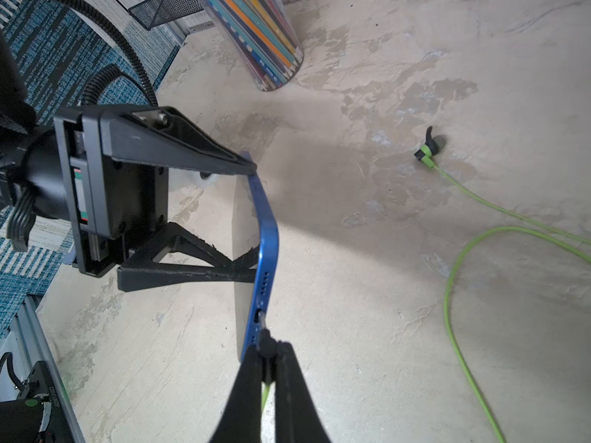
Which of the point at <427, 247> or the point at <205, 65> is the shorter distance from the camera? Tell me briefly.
The point at <427, 247>, I think.
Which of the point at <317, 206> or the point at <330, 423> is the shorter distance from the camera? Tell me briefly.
The point at <330, 423>, I think.
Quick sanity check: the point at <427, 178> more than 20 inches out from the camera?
No.
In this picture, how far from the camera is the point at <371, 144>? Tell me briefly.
Maybe 11.1 inches.
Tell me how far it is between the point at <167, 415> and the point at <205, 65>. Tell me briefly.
Just about 22.9 inches.
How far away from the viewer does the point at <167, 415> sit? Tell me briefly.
About 10.6 inches.
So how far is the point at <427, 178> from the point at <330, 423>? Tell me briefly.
Estimated: 8.5 inches.
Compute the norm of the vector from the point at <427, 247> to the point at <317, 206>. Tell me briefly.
4.4 inches
